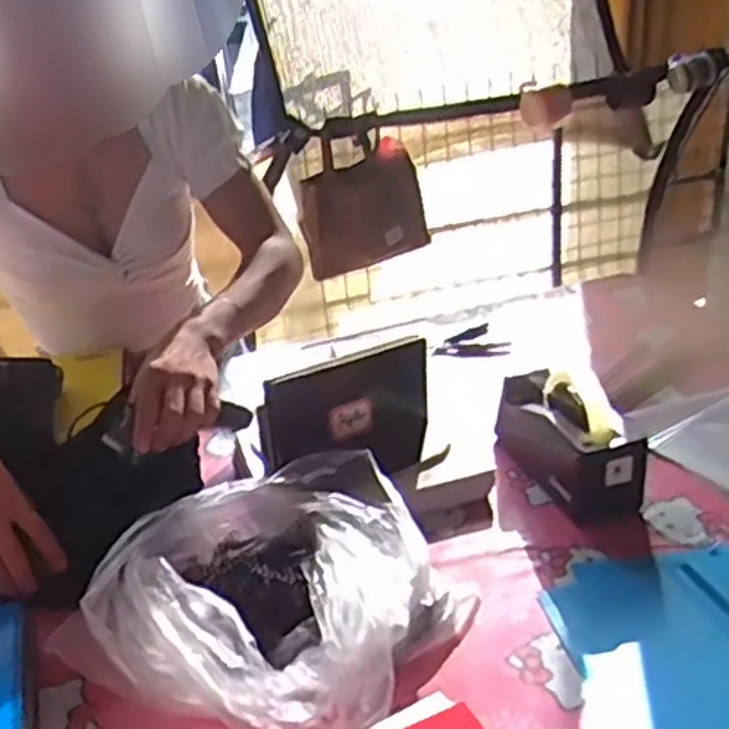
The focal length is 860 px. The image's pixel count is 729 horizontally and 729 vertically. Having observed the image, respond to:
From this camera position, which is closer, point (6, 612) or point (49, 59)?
point (6, 612)

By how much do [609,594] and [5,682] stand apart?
53.0 centimetres

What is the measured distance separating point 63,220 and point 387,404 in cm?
45.4

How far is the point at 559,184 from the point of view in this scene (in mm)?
2169

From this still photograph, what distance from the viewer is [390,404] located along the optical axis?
3.305ft

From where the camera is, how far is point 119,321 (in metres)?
1.155

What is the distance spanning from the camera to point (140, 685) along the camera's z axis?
71.2cm

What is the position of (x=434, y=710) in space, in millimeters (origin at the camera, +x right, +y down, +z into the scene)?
(53, 261, 649)

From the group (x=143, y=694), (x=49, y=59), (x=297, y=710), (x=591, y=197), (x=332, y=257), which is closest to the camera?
(x=297, y=710)

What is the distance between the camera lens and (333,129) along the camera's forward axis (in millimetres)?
1898

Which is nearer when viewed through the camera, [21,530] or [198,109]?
[21,530]

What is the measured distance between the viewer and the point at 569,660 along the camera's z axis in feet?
2.431

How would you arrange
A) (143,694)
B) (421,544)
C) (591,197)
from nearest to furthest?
(143,694)
(421,544)
(591,197)

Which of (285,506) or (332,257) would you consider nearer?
(285,506)

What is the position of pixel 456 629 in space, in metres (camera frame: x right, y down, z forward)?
(0.083, 0.240, 0.779)

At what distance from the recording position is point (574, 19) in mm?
2088

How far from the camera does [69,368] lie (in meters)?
1.153

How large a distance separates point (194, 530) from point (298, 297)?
1.248m

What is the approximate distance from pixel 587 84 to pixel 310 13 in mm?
747

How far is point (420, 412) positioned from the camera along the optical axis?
103.2 cm

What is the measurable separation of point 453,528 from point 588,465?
0.161 meters

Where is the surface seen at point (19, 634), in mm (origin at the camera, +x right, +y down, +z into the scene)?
(-292, 229, 715)

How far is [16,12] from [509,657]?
79.6 centimetres
